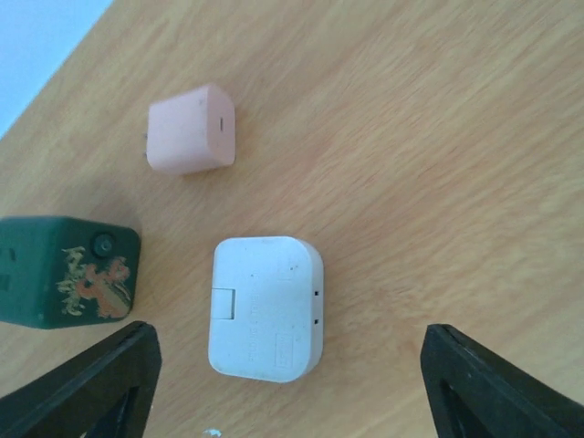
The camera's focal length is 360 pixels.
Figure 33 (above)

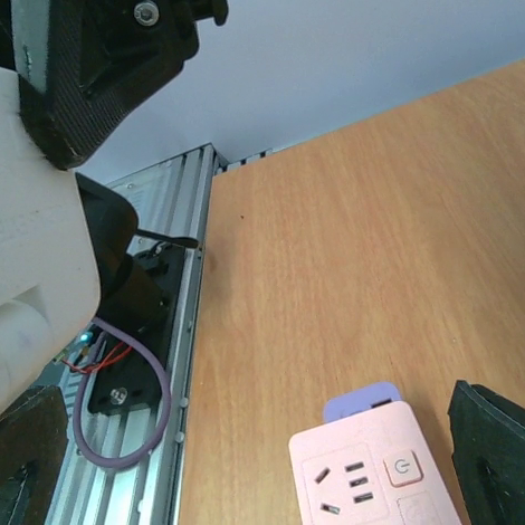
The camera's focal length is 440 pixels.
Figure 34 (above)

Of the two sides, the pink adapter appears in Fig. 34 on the right.
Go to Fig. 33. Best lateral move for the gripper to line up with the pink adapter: left.
